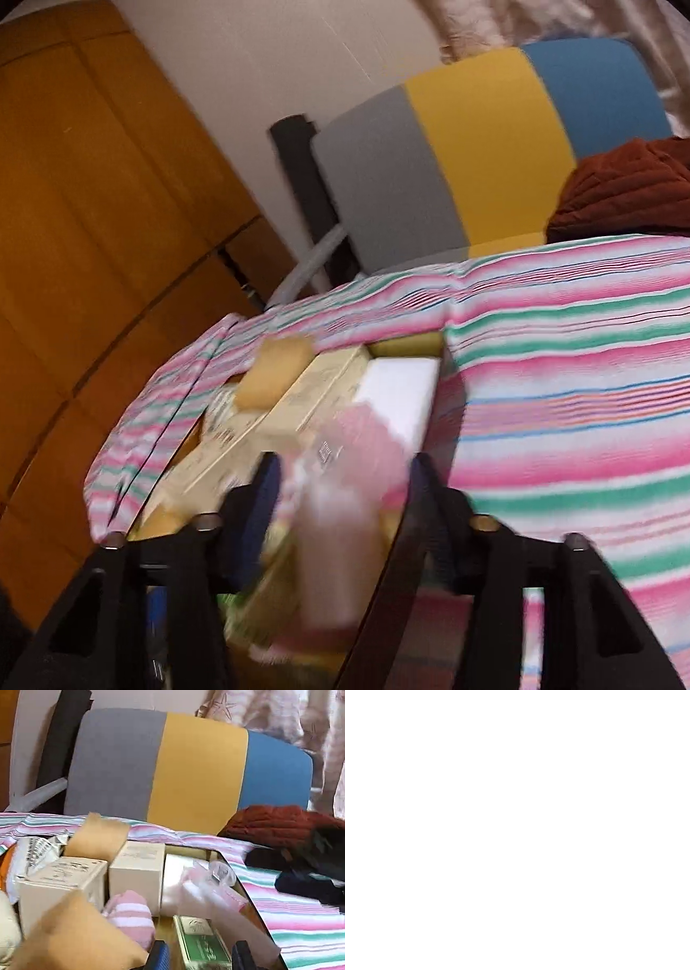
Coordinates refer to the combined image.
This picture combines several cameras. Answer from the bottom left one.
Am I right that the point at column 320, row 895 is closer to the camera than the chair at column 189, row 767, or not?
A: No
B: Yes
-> B
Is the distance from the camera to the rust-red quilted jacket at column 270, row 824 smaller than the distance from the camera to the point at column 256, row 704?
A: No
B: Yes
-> B
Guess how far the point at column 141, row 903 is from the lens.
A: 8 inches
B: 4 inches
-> A
